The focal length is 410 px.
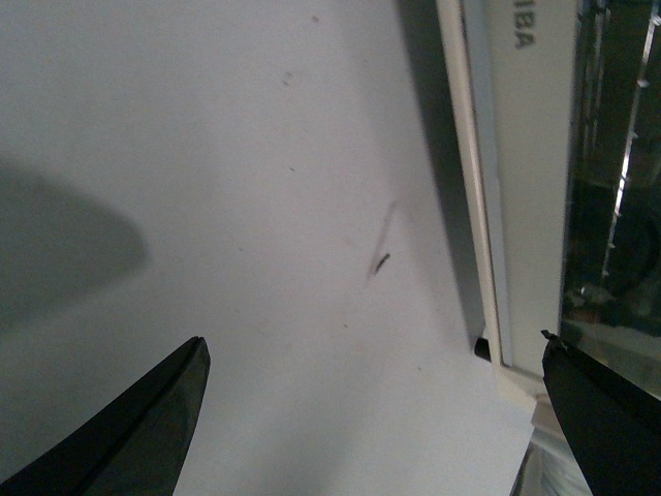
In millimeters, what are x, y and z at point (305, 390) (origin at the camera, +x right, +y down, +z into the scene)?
(-10, 56, 169)

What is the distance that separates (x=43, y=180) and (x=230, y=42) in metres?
0.058

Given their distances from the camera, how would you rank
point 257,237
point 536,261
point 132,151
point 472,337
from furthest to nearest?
point 472,337 > point 536,261 > point 257,237 > point 132,151

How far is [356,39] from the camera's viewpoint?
14.6cm

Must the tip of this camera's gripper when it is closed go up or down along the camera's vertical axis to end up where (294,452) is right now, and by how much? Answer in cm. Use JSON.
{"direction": "down", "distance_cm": 6.2}

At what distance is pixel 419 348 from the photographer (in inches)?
9.96

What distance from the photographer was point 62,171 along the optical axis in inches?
3.37

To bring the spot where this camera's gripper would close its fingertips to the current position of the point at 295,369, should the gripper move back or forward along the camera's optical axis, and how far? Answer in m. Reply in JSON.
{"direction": "forward", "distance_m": 0.059}

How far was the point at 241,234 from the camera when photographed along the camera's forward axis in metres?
0.125

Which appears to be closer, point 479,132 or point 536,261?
point 479,132

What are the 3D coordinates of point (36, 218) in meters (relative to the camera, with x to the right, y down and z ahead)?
(-0.060, -0.007, 0.084)

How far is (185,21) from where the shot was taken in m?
0.098

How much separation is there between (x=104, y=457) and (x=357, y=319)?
5.24 inches

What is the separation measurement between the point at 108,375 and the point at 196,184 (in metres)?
0.053

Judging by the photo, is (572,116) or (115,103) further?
(572,116)

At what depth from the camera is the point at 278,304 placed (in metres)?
0.144

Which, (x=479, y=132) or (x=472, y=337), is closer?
(x=479, y=132)

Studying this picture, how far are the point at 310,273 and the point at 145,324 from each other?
63 millimetres

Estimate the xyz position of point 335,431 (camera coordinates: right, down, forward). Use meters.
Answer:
(0.002, 0.084, 0.195)

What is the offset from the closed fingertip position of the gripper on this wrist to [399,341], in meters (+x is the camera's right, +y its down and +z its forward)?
(0.029, 0.027, 0.125)

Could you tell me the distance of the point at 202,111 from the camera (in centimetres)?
10.6

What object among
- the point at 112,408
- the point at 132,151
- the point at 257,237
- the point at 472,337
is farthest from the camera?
the point at 472,337

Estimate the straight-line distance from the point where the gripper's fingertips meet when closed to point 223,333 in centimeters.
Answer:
5.0

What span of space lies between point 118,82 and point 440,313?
0.740ft

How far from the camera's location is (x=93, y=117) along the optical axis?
8.8 centimetres

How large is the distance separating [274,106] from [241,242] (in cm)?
4.2

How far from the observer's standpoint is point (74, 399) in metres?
0.098
